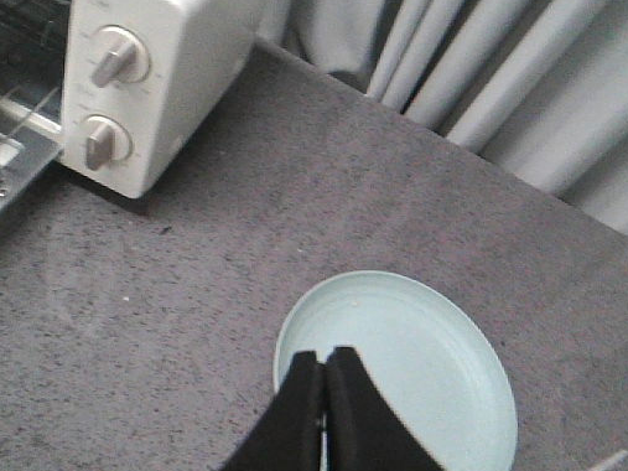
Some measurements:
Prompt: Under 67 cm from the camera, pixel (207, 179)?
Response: Yes.

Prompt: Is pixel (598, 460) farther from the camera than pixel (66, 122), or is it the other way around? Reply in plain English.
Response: It's pixel (598, 460).

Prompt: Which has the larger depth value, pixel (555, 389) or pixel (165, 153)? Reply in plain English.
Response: Pixel (555, 389) is deeper.

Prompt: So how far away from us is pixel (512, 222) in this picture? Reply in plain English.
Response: Approximately 65.0 cm.

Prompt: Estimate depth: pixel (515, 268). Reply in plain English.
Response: That's 61.1 cm.

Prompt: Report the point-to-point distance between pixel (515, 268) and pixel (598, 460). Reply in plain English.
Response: Roughly 18.9 cm.

